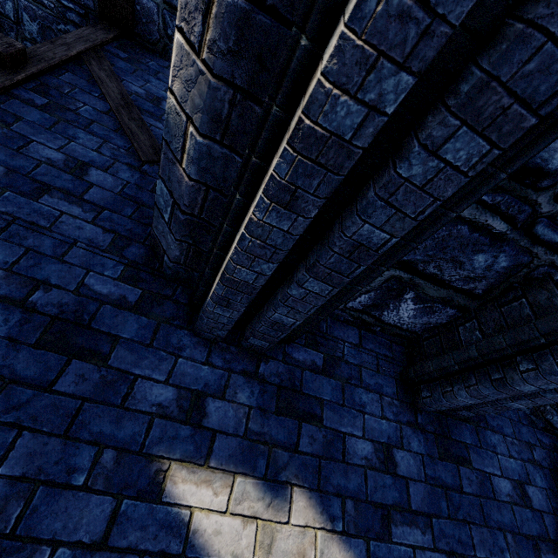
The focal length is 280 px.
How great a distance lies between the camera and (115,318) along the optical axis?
71.4 inches

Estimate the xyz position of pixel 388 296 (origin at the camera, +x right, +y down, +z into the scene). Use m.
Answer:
(0.91, 0.15, 2.33)

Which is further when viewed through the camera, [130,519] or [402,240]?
[130,519]

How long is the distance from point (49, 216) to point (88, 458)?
5.28 feet

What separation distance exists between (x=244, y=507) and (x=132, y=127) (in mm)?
3304

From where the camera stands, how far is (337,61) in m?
0.66

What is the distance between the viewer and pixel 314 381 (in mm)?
2184

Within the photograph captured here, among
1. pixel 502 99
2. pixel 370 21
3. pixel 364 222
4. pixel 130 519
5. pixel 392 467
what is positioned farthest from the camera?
pixel 392 467

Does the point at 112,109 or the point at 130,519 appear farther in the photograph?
the point at 112,109

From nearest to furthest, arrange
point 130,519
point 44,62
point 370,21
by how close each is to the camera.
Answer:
point 370,21 < point 130,519 < point 44,62

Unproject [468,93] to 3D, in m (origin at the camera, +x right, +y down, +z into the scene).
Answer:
(0.48, -0.47, 0.71)

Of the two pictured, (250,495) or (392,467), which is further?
(392,467)

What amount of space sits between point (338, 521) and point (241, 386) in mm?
1012

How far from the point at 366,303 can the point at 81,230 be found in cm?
232

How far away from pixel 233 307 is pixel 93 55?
359cm

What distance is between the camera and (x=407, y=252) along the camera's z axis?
132 centimetres

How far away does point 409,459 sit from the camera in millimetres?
2178

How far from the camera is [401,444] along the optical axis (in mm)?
2219

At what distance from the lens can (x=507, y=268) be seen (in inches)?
75.0

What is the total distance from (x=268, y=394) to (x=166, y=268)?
117 cm

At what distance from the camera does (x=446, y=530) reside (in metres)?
2.00

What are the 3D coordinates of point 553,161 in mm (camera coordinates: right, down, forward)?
(1323, -566, 1346)

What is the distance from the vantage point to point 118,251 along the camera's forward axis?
6.77ft
